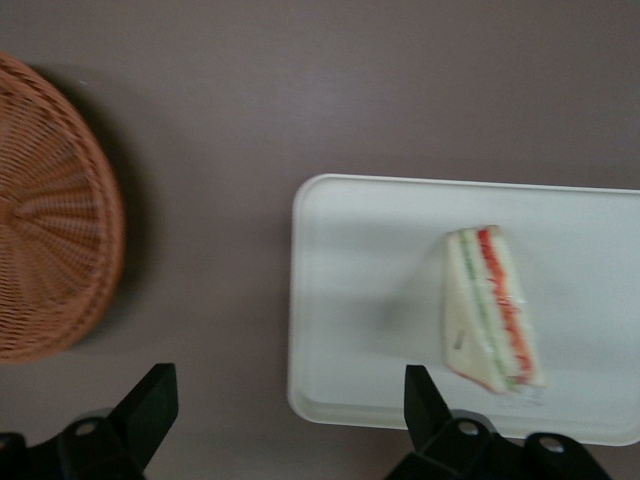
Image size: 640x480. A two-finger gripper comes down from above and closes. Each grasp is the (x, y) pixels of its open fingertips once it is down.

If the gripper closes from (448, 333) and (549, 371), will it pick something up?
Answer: Yes

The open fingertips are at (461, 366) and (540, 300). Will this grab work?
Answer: No

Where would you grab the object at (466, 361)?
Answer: [[443, 326], [552, 332]]

